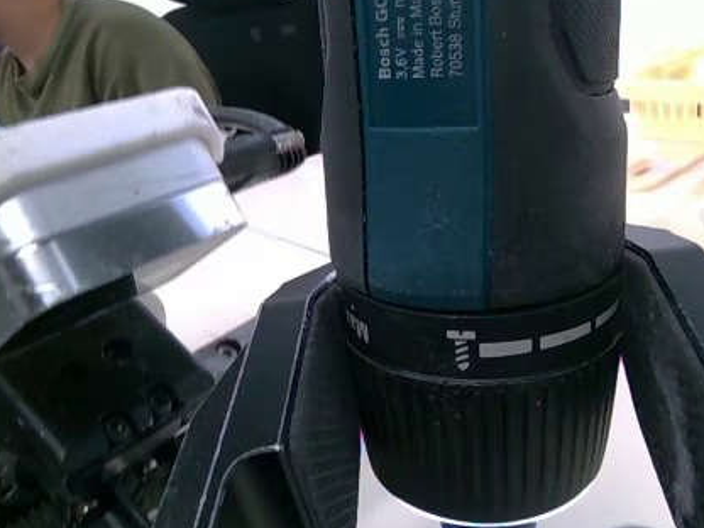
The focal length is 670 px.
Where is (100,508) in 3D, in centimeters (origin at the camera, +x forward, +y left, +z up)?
(12.0, 4.3, -4.3)

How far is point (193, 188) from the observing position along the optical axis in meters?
0.10

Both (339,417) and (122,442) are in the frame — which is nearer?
(339,417)

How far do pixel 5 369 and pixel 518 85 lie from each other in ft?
0.31

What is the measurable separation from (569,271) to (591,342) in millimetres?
11

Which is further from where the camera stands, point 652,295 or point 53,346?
point 53,346

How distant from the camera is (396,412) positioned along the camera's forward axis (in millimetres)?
83

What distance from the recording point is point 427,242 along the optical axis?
0.235 feet

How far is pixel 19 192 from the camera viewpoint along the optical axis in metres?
0.09

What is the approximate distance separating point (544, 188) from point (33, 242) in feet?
0.21

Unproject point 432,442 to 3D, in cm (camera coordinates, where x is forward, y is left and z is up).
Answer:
(8.3, -1.0, -2.2)

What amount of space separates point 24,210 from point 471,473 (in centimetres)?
6.7

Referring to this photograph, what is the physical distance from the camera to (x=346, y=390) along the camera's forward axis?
0.282ft

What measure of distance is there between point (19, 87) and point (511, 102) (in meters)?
1.05

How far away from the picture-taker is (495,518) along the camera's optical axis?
0.289ft

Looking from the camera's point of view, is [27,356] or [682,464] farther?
[27,356]

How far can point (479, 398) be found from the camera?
0.253 feet

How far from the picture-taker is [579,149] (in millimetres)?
68

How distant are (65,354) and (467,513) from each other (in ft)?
0.24

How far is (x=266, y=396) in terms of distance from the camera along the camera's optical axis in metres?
0.07

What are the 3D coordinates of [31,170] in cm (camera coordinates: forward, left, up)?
(8.8, 4.1, 1.2)
